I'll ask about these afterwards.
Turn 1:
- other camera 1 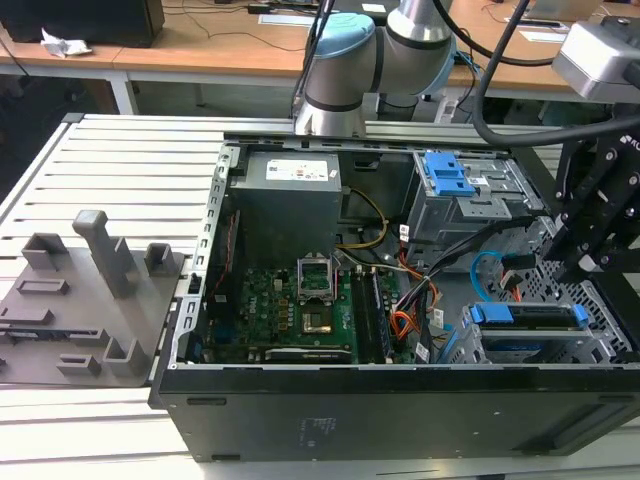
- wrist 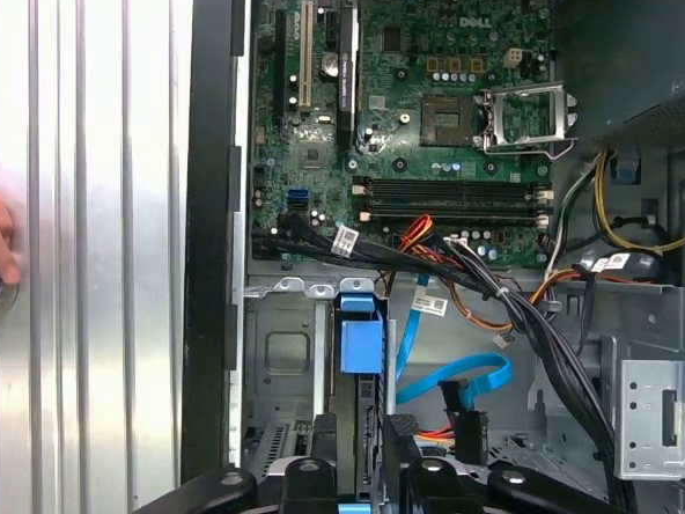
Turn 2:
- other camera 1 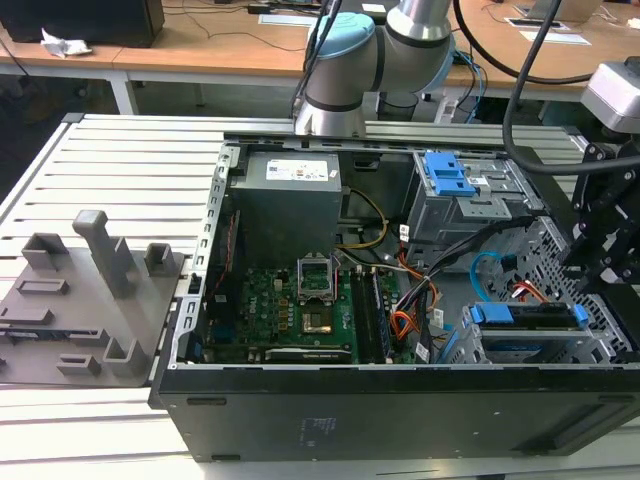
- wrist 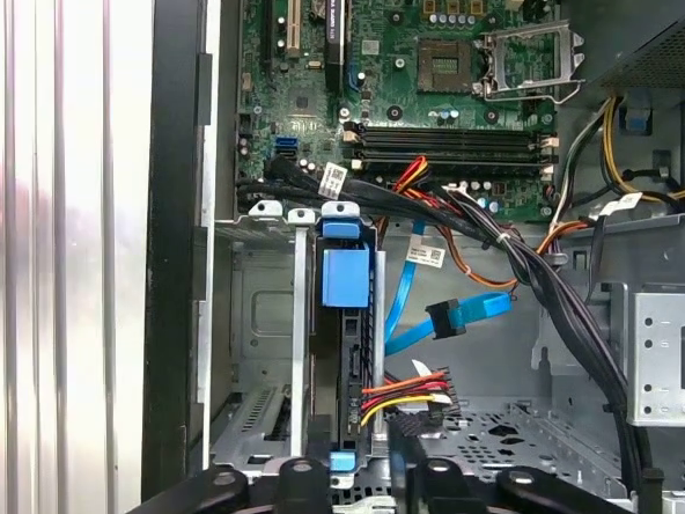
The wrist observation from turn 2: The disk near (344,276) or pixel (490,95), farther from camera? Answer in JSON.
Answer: {"answer": "pixel (490,95)"}
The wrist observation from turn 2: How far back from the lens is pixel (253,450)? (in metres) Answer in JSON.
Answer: {"answer_m": 0.223}
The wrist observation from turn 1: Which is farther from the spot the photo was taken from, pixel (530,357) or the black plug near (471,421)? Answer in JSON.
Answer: {"answer": "pixel (530,357)"}
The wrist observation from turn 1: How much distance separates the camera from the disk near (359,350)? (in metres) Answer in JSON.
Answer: {"answer_m": 0.231}
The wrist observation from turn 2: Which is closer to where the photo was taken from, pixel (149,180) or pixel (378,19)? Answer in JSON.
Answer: {"answer": "pixel (149,180)"}
